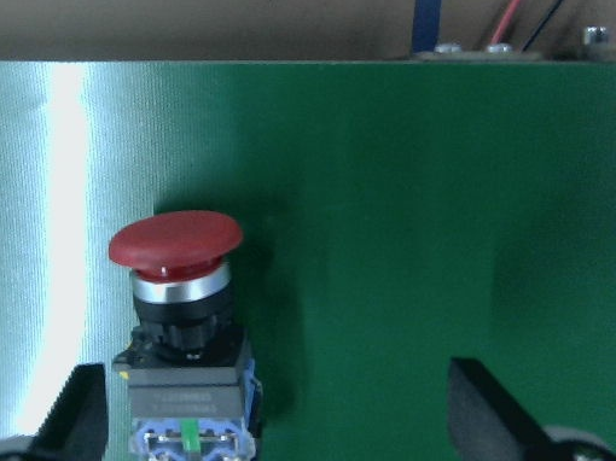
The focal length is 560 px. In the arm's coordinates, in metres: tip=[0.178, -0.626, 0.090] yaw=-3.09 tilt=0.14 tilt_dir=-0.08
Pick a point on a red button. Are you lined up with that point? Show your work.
Red button: at (174, 246)
Going straight down, the gripper lands at: (278, 342)
Offset right in the image ≈ -0.026 m
Offset up in the image ≈ 0.038 m
Image right, in the arm's axes = (cos(yaw), sin(yaw)) = (cos(-3.09), sin(-3.09)) = (-0.999, -0.052)
Image up, in the arm's axes = (-sin(yaw), cos(yaw)) = (0.052, -0.999)
Move = offset right · image right + offset up · image up = -0.026 · (-0.999, -0.052) + 0.038 · (0.052, -0.999) = (0.028, -0.037) m
Goal = tip + move = (0.178, -0.626) + (0.028, -0.037) = (0.206, -0.663) m
Length of the move = √(0.028² + (-0.037)²) = 0.046 m
Lined up (within 0.02 m)? 0.046 ≥ 0.02, so no
